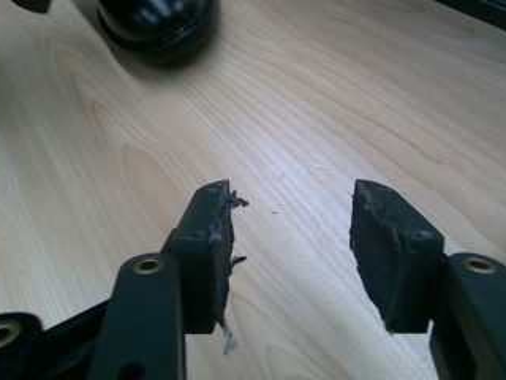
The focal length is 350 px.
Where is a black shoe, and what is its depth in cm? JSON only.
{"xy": [157, 27], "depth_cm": 22.8}
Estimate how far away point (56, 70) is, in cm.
28.9
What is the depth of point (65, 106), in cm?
26.4
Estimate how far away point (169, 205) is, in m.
0.203
